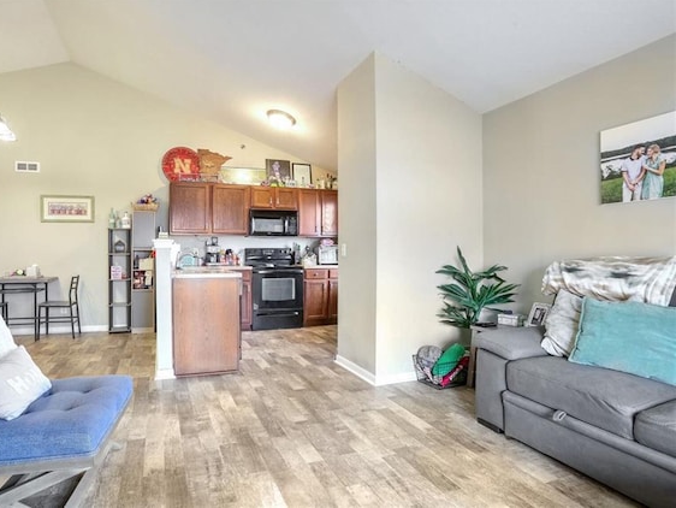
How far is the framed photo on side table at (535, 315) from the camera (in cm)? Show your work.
Opposite edges: (541, 302), (532, 326)
True size ≈ 20.0 cm
Size in pixels = √((541 − 532)² + (326 − 302)²) = 26 px
Focal length ≈ 380 px
Distance from the camera = focal length × true size / size in pixels = 380 × 20.0 / 26 = 292.3 cm
